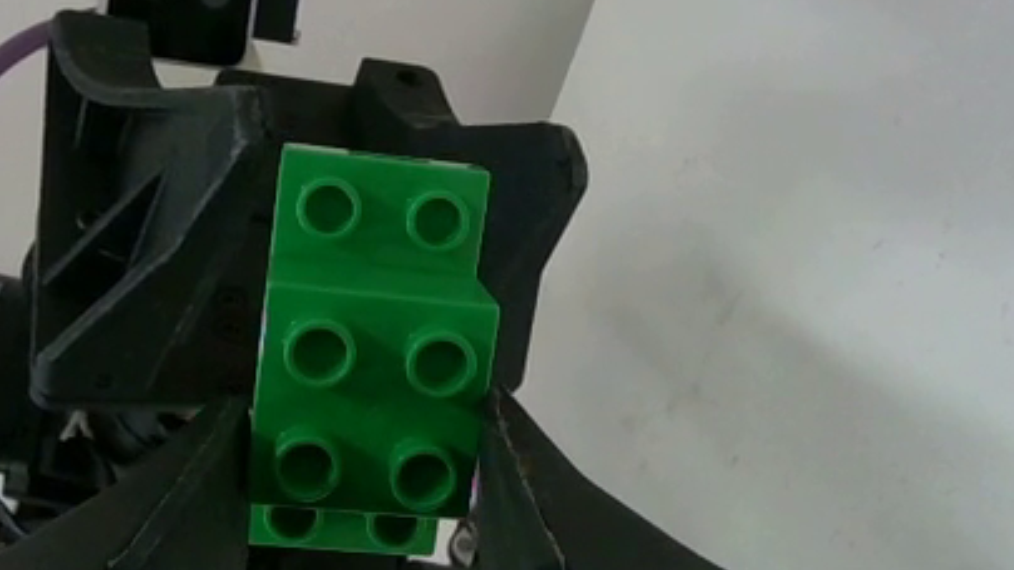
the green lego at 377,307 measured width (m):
0.03
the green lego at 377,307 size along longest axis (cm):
6
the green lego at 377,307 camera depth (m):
0.14
